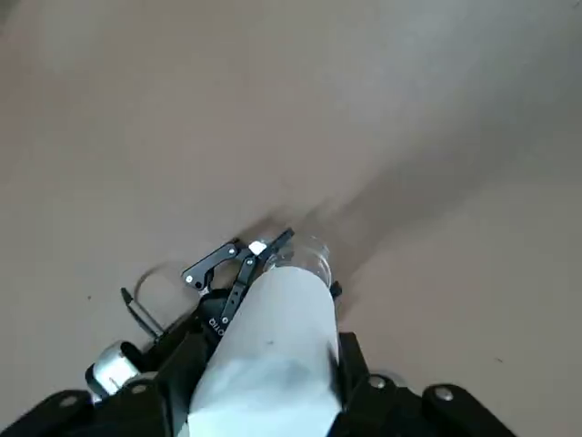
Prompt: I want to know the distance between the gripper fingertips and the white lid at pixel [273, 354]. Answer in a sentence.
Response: That's about 39 millimetres.

